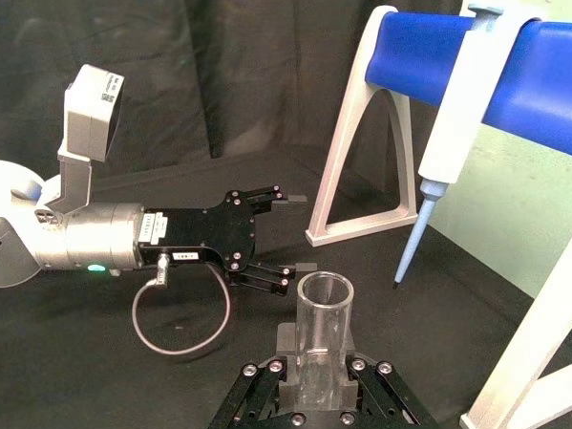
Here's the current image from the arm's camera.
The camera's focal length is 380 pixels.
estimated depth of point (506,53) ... 243mm
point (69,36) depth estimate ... 569mm
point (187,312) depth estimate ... 396mm
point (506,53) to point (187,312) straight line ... 358mm
